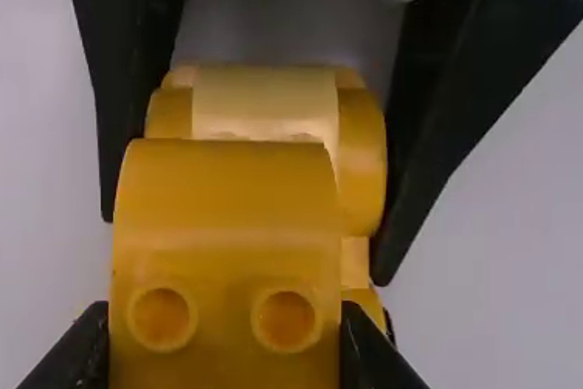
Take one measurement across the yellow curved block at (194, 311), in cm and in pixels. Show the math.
Physical size ≈ 3.1 cm
Endpoints: (110, 310), (338, 315)
Apparent size = √((338 - 110)² + (315 - 310)²) = 228 px
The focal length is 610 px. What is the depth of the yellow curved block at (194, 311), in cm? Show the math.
Depth = focal length · physical size / apparent size = 610 · 3.1 / 228 = 8.3 cm
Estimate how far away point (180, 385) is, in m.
0.081
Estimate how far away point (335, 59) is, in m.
0.176
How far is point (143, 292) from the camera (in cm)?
8.1
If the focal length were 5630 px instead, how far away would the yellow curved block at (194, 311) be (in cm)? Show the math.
Depth = focal length · physical size / apparent size = 5630 · 3.1 / 228 = 76.5 cm
